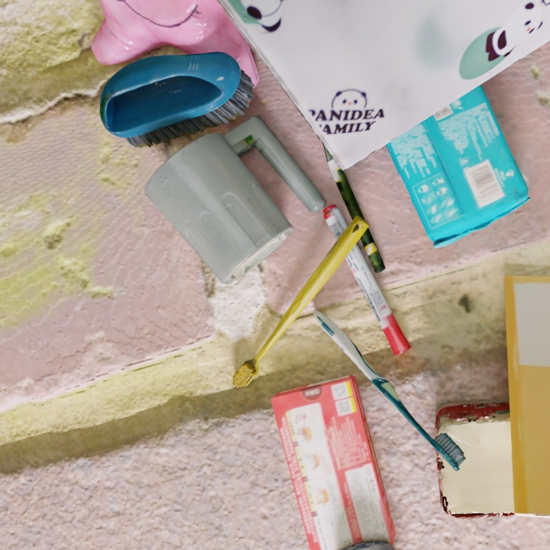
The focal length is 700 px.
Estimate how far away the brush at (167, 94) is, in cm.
59.0
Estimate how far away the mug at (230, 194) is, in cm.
60.6
